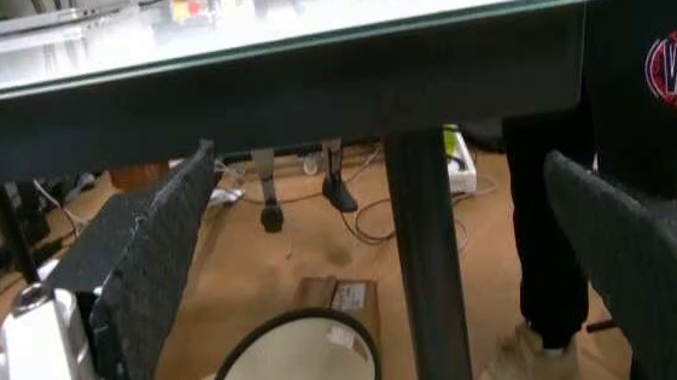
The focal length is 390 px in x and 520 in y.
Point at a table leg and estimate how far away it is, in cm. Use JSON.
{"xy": [418, 176], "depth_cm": 25.2}
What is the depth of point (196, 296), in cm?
139.5
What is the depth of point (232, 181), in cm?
202.7
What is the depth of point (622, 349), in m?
0.948
